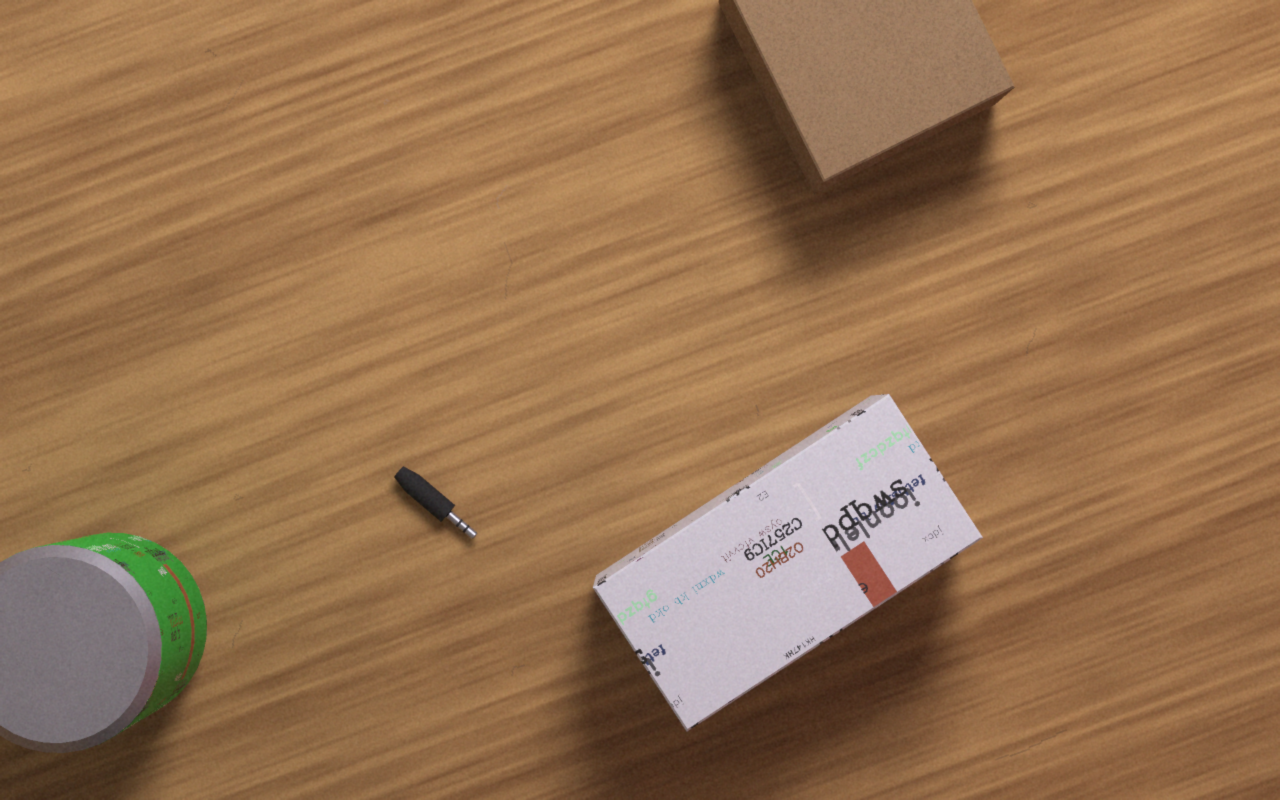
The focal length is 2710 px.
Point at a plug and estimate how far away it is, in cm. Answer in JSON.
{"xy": [431, 499], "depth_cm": 106.1}
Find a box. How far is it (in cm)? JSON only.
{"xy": [785, 559], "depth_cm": 99.0}
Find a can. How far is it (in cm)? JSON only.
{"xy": [93, 639], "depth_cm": 95.9}
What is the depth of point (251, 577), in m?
1.07
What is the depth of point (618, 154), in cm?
107.1
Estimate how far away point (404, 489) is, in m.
1.06
